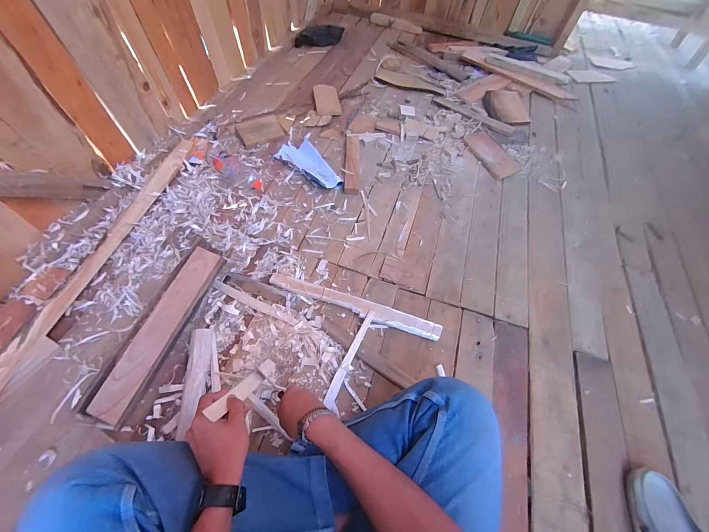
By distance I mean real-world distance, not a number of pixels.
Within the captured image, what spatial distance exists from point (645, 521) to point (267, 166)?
1.251 m

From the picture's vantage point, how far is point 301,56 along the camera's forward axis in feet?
4.804

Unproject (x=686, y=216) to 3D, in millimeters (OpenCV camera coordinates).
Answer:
(1082, -160, 975)

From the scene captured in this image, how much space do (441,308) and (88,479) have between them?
71.4cm

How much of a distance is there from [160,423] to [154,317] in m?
0.211

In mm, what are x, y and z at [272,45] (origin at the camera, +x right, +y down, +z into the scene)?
(-389, -1047, 1419)

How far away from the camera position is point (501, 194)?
3.433ft

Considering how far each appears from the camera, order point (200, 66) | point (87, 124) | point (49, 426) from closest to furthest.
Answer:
point (49, 426) → point (87, 124) → point (200, 66)

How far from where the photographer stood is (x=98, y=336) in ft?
2.162

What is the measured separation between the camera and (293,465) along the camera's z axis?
48.1 cm

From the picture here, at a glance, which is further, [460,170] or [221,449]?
[460,170]

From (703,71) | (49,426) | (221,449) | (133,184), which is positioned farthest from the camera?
(703,71)

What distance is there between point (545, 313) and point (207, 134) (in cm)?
121.4

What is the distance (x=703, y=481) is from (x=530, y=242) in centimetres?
63.6

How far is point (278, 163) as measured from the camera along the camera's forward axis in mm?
1028

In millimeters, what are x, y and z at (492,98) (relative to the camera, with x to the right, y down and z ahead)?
(600, -729, 1301)

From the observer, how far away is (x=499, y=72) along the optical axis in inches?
56.88

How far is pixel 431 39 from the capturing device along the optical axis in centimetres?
165.4

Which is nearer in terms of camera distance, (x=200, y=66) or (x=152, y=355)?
(x=152, y=355)

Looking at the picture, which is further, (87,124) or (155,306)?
(87,124)

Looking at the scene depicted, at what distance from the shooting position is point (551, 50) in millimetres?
1611

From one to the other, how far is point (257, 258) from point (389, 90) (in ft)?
3.409

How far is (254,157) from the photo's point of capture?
1.029 meters
